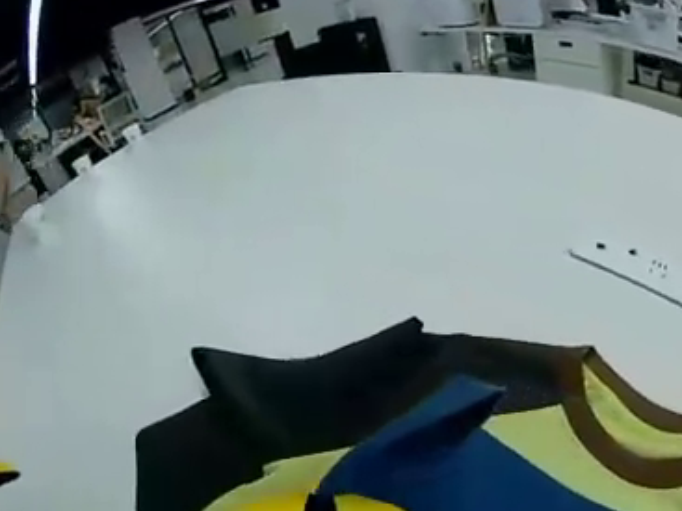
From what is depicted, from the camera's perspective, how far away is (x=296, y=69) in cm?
272.0

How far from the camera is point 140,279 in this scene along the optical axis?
0.466 meters

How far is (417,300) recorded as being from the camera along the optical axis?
32.0 cm

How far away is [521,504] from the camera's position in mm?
163

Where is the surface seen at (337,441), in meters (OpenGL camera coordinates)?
(-0.001, -0.116, -0.225)

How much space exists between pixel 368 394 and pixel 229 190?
46.5cm

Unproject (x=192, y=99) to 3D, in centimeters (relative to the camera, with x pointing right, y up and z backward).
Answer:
(-224.1, 251.4, -548.0)

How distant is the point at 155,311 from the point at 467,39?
2923 millimetres

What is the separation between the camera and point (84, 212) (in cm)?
82.6

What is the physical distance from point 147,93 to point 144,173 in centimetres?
526.3

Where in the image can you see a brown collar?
(645, 439)

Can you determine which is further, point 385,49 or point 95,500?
point 385,49

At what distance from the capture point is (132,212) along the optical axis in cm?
69.0

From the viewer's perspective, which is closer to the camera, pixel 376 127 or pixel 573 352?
pixel 573 352

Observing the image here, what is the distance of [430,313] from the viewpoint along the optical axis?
1.001 feet

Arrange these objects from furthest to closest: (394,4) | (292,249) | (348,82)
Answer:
(394,4)
(348,82)
(292,249)

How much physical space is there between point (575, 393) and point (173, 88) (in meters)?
6.330

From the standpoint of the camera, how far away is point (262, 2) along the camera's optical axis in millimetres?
2755
